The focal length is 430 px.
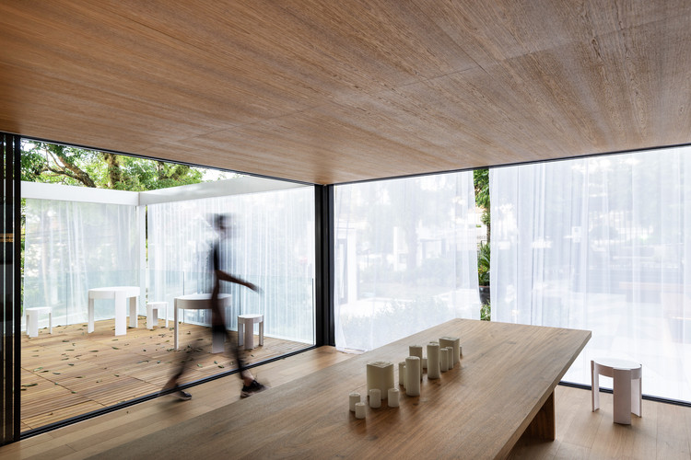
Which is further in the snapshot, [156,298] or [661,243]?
[156,298]

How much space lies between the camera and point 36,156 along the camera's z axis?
9.69 meters

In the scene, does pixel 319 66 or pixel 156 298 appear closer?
pixel 319 66

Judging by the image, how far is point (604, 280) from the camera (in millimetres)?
3998

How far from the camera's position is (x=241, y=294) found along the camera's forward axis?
19.3 ft

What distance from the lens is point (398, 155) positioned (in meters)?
3.89

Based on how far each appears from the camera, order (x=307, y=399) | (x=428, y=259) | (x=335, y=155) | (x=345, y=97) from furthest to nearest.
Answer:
(x=428, y=259) > (x=335, y=155) > (x=345, y=97) > (x=307, y=399)

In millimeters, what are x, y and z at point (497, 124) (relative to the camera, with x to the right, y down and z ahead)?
(1020, -706, 2891)

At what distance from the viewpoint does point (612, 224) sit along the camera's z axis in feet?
13.1

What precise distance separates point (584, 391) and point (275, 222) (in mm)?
4133

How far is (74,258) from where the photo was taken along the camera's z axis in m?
6.67

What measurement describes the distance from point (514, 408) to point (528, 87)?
60.2 inches

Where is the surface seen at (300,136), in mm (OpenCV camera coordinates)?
(-326, -683, 3156)

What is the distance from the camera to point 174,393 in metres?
4.02

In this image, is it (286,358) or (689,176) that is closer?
(689,176)

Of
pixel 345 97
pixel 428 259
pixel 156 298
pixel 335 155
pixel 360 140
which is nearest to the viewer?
pixel 345 97

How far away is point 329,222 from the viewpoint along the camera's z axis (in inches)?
233

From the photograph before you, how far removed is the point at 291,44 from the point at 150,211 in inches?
279

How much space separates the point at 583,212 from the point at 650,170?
631 mm

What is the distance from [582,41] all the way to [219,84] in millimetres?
1584

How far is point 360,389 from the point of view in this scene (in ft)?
6.44

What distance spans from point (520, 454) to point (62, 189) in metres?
7.08

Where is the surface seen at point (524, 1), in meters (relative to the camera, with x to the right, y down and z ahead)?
(0.57, -0.73, 1.39)
